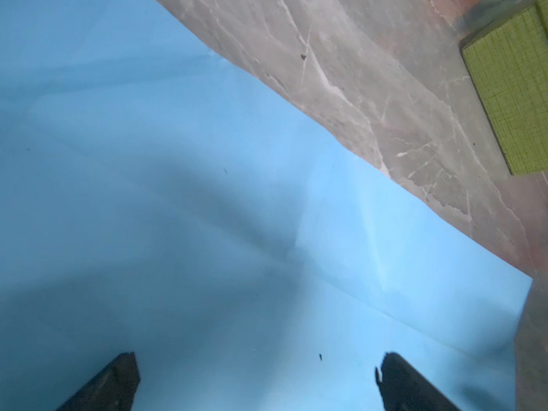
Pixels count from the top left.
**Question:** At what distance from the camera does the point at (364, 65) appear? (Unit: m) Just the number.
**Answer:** 0.185

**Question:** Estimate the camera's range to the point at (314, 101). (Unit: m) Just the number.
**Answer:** 0.157

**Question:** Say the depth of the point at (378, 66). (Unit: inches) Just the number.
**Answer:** 7.5

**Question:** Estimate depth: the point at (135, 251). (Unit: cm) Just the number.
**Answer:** 9.9

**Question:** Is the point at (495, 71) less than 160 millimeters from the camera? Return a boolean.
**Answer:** false

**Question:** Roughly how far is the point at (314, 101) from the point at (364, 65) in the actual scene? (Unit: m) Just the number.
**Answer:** 0.056

